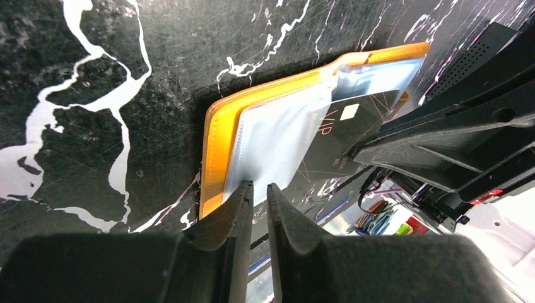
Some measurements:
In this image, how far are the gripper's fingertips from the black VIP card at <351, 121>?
approx 6.6 cm
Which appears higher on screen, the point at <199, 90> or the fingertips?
the point at <199, 90>
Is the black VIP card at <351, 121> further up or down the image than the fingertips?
up
